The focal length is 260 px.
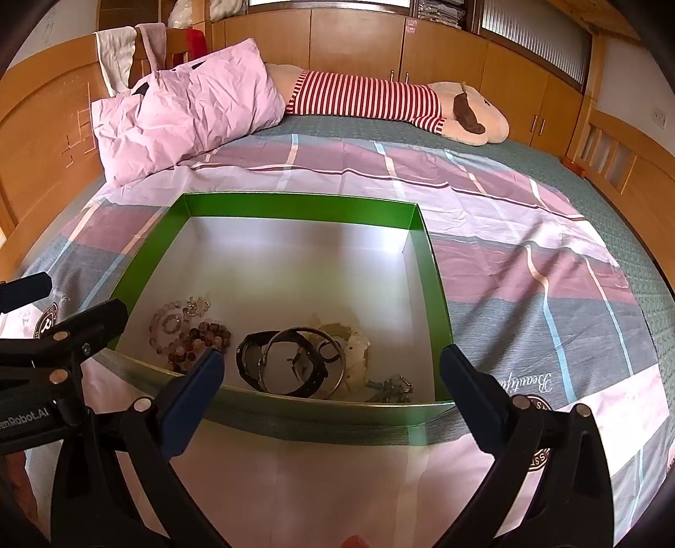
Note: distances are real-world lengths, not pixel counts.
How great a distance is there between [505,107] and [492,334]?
123.1cm

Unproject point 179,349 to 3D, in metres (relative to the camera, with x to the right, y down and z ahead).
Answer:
(-0.146, 0.071, 0.210)

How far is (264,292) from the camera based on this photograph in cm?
26.7

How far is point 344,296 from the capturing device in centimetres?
26.8

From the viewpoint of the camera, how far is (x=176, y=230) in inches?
10.38

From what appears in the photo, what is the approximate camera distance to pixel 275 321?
0.802 ft

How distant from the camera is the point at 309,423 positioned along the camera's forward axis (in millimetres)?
181

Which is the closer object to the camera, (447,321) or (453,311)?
(447,321)

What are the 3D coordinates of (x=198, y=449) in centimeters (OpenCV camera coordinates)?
(-10.9, 14.1, 15.5)

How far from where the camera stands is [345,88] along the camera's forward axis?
730mm

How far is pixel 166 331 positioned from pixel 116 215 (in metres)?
0.342

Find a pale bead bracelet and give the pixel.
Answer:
(169, 325)

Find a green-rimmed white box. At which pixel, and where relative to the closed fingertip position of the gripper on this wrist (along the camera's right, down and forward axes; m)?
(437, 291), offset (0.080, -0.024, 0.062)

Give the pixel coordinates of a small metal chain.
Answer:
[390, 386]

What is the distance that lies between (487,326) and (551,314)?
12.4cm

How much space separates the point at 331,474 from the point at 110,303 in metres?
0.182

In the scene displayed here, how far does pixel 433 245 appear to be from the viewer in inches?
13.06

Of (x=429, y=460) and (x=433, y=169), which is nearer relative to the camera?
(x=429, y=460)

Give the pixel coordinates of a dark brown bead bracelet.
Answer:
[198,342]

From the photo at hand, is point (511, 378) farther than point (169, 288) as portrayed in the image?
No

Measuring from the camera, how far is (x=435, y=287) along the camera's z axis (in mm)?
196
